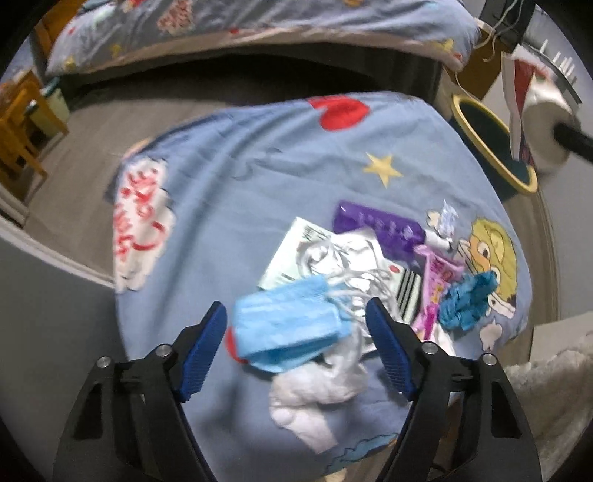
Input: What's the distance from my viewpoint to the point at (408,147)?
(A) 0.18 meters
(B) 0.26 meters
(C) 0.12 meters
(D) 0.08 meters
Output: B
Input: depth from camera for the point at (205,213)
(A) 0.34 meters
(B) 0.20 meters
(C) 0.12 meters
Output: B
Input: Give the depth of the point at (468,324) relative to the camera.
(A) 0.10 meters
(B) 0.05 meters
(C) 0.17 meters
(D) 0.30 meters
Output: C
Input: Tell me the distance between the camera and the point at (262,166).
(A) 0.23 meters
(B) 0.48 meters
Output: A
